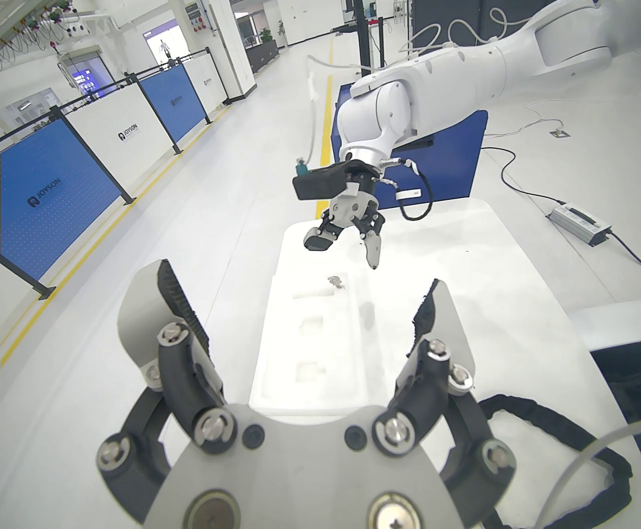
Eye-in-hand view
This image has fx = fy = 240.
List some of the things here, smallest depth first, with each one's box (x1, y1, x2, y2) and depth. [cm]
- small metal part: [368, 493, 421, 529], 4.4 cm
- small metal part: [182, 490, 240, 529], 4.5 cm
- small metal part: [375, 412, 416, 455], 5.4 cm
- small metal part: [344, 425, 367, 451], 5.6 cm
- small metal part: [242, 424, 265, 450], 5.6 cm
- small metal part: [194, 408, 234, 446], 5.6 cm
- small metal part: [481, 439, 516, 474], 5.8 cm
- small metal part: [97, 437, 131, 471], 5.9 cm
- small metal part: [448, 364, 473, 396], 7.5 cm
- small metal part: [157, 322, 189, 347], 7.9 cm
- small metal part: [428, 339, 447, 356], 8.3 cm
- blue partition panel: [331, 85, 488, 209], 66.9 cm
- white partition panel: [67, 85, 172, 191], 290.3 cm
- blue partition panel: [141, 64, 205, 142], 372.7 cm
- white partition panel: [184, 53, 227, 114], 450.0 cm

